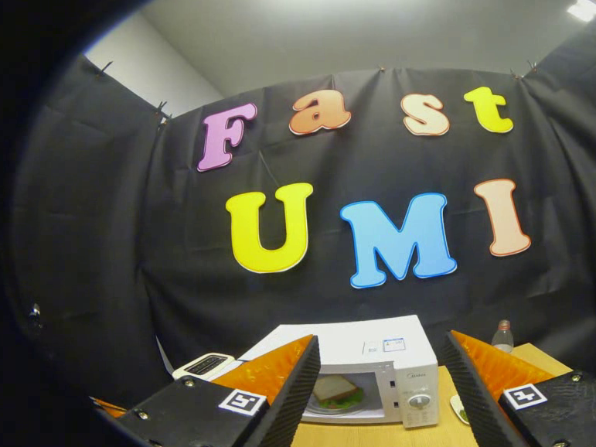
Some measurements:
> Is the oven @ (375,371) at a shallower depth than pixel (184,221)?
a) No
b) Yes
b)
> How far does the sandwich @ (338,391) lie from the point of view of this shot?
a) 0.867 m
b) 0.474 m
b)
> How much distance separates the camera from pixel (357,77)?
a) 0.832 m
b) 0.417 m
a)
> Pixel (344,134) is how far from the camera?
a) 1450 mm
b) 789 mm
b)
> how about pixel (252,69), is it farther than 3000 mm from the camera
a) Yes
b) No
b)
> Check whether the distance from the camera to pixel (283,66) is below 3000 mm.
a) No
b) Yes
b)
